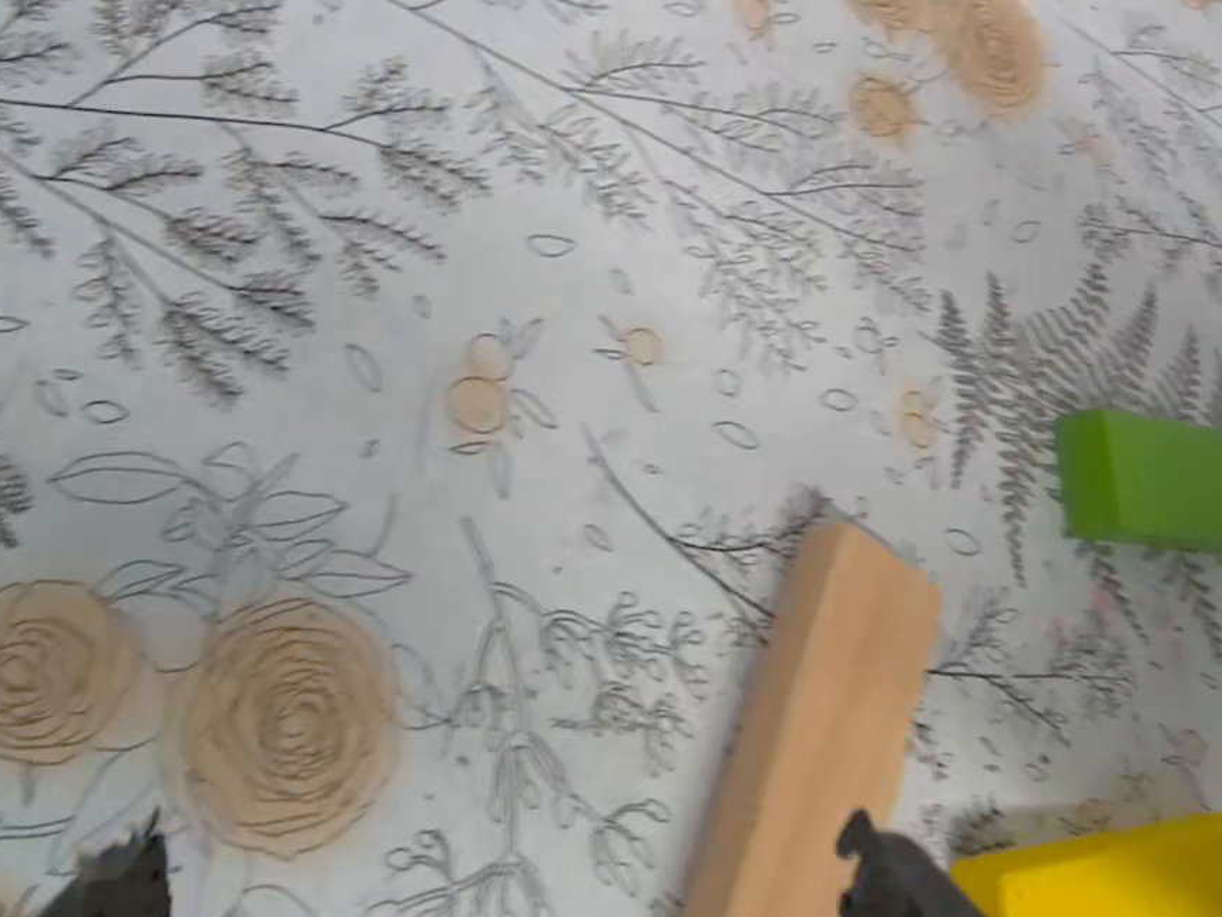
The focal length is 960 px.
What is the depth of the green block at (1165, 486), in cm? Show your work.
Physical size ≈ 3.2 cm
Edge pixels: (1158, 545), (1173, 421)
Apparent size = √((1173 - 1158)² + (545 - 421)²) = 125 px
Depth = focal length · physical size / apparent size = 960 · 3.2 / 125 = 24.6 cm
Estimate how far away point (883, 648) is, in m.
0.20
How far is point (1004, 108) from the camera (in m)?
0.28
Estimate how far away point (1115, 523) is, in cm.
23.7
